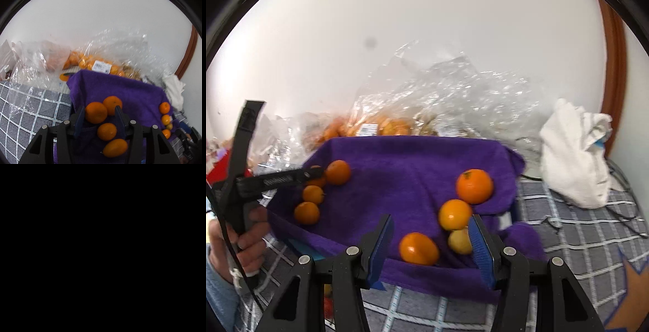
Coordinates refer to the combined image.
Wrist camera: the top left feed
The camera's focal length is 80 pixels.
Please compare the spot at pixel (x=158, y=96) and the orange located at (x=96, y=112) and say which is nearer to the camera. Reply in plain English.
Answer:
The orange located at (x=96, y=112), by the look of it.
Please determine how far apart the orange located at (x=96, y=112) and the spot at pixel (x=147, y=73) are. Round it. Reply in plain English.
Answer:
Best guess: 11 in.
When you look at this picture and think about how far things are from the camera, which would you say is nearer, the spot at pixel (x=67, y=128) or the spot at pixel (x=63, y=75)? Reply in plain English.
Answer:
That would be the spot at pixel (x=67, y=128).
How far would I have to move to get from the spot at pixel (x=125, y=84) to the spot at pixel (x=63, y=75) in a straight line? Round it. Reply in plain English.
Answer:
approx 7 in
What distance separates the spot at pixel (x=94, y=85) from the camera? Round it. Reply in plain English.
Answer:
The depth is 8 in.
